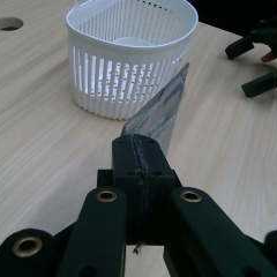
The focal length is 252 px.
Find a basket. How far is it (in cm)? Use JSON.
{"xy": [128, 54], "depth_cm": 22.4}
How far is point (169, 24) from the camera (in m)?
0.326
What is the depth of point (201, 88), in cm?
36.1
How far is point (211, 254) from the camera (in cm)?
5.1
